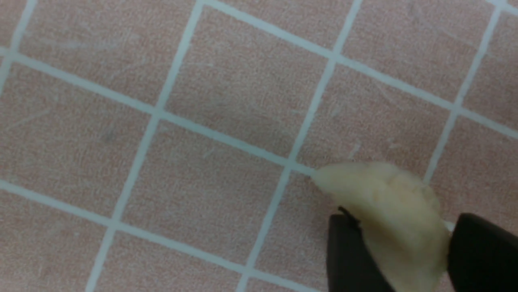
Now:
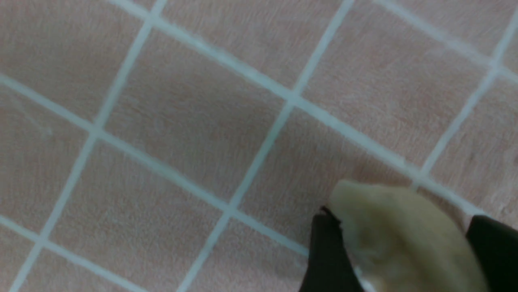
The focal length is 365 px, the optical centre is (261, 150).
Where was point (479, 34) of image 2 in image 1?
out of view
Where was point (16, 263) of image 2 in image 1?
out of view
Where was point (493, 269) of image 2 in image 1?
on the gripper
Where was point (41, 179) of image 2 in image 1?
out of view
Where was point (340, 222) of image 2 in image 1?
on the gripper
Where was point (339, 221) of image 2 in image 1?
on the gripper
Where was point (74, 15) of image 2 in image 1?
out of view
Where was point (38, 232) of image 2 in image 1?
out of view
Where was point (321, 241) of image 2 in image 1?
on the gripper
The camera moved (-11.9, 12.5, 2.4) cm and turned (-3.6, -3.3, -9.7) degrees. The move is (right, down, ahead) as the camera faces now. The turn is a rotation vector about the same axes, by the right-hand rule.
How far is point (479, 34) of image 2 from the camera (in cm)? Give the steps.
Same point in image 1: out of view, so can't triangulate
Estimated depth ≈ 12.4 cm
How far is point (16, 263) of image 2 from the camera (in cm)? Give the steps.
Same point in image 1: out of view, so can't triangulate
Estimated depth ≈ 12.6 cm
